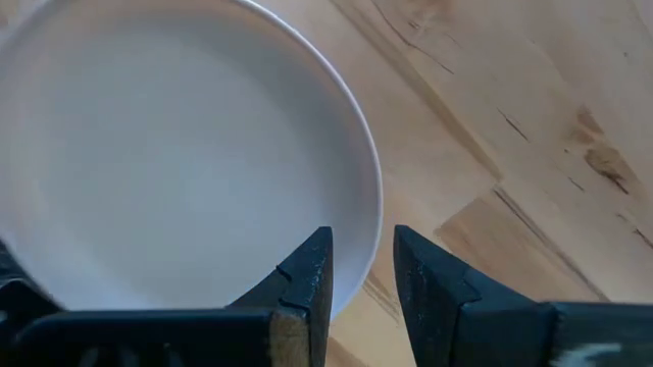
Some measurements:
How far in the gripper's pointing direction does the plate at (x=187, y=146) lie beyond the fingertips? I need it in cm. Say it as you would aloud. six centimetres
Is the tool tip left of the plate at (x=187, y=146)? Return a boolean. false
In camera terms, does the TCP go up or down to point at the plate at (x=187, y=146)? up
